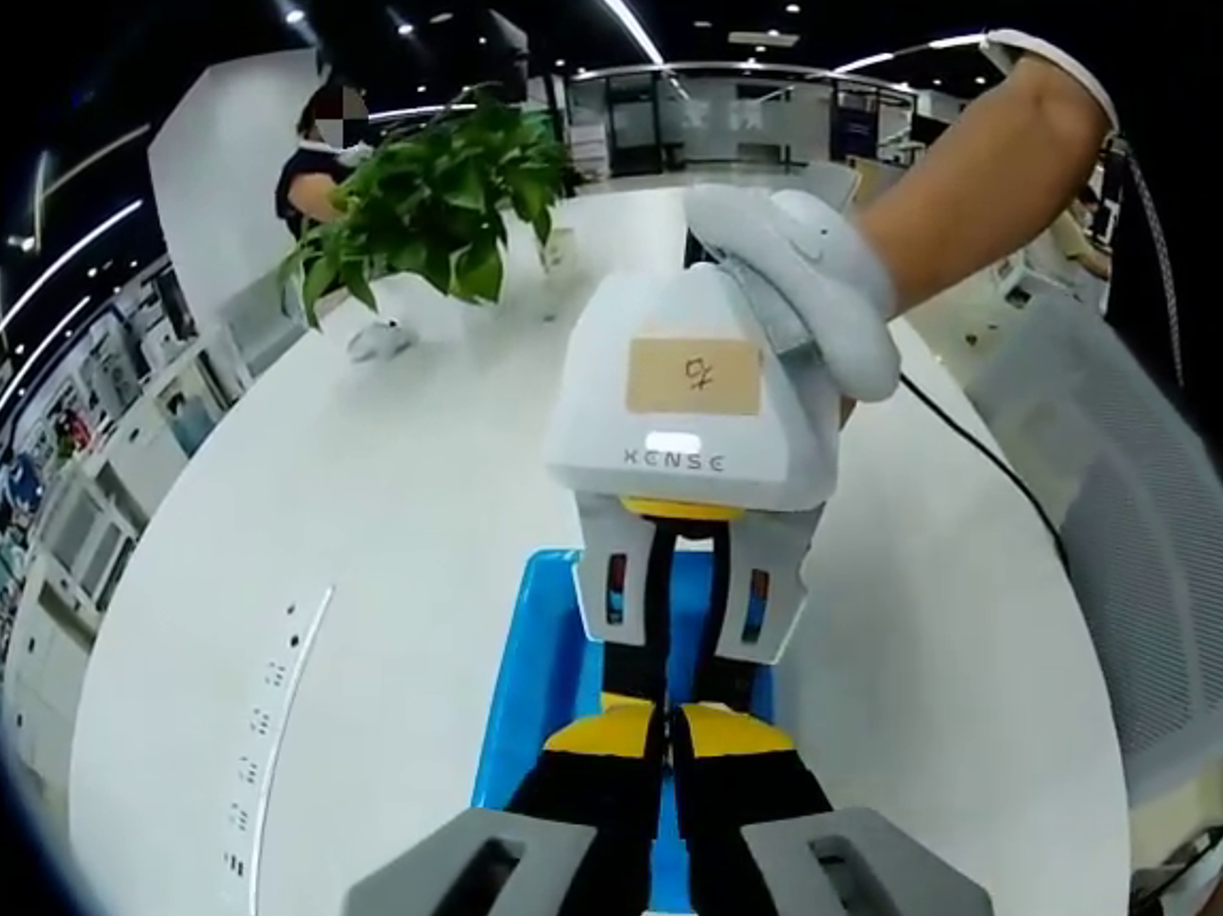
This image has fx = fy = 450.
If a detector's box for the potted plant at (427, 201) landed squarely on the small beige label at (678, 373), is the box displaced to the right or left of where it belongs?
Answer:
right
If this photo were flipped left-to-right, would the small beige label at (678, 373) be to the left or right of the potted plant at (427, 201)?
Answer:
left
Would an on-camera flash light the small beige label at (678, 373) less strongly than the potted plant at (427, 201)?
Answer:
no
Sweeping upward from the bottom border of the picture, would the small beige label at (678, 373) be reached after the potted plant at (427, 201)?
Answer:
no
